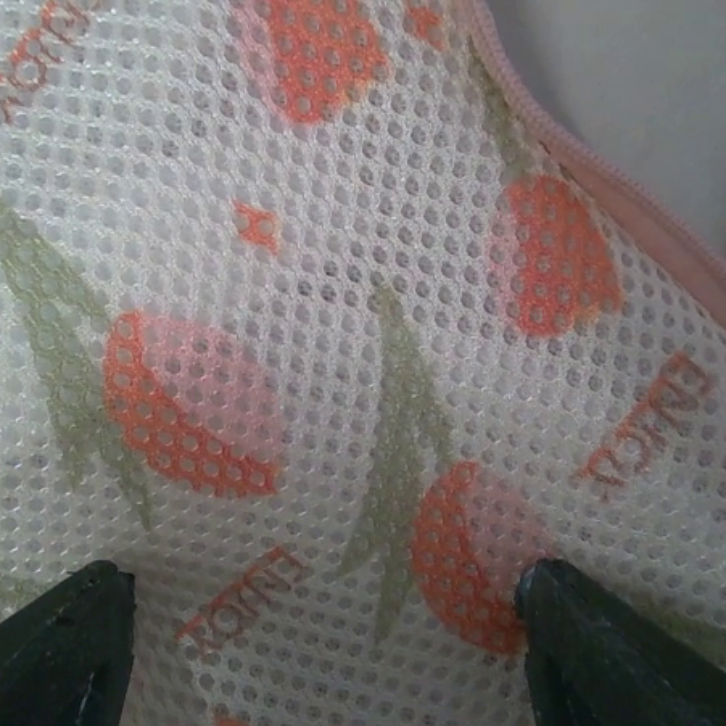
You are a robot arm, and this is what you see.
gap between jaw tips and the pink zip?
The pink zip is located 7.4 centimetres from the end effector's fingertips.
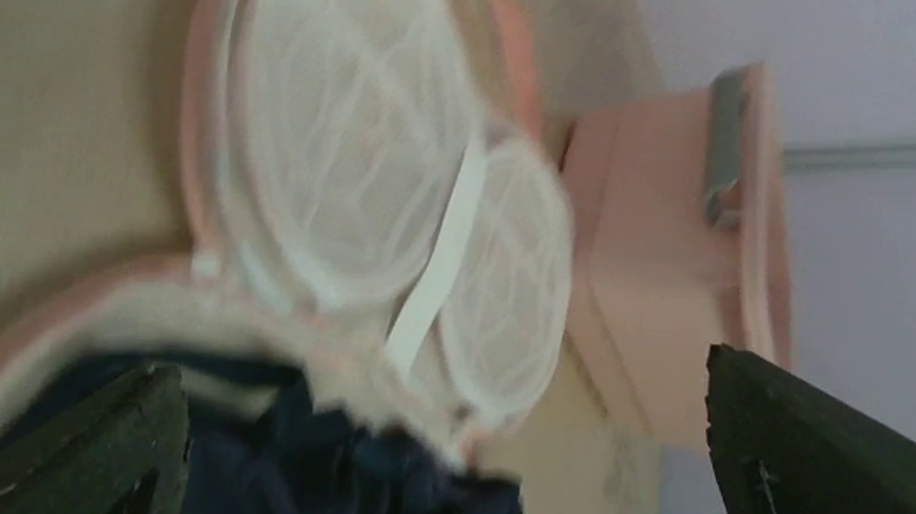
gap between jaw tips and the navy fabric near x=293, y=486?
The navy fabric is located 16.6 centimetres from the end effector's fingertips.
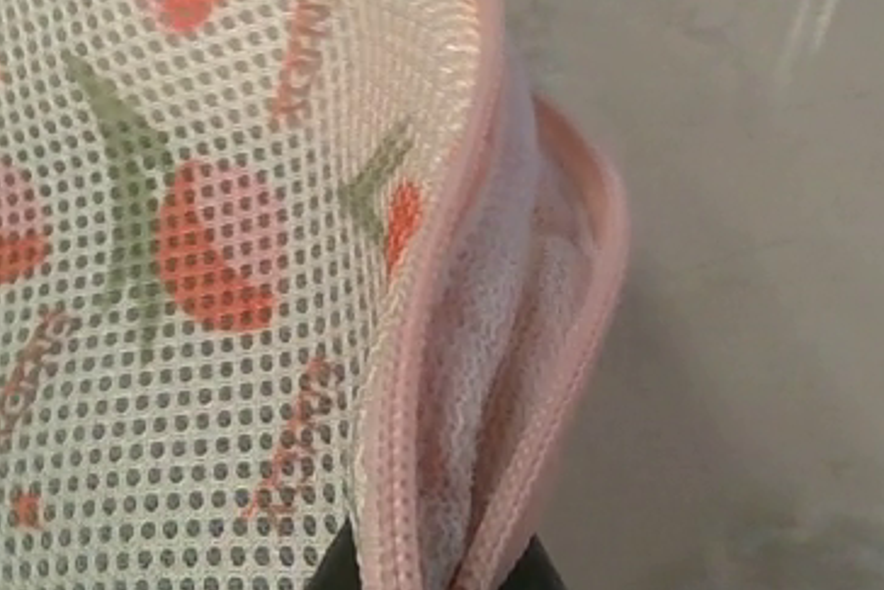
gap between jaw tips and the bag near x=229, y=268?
The bag is located 5.3 centimetres from the end effector's fingertips.
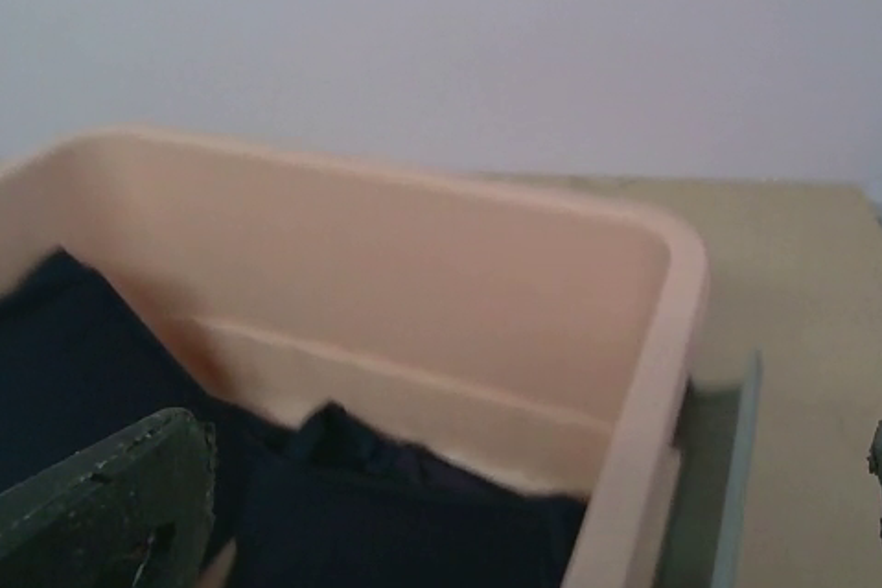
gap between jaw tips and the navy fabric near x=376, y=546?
The navy fabric near x=376, y=546 is located 21.1 centimetres from the end effector's fingertips.
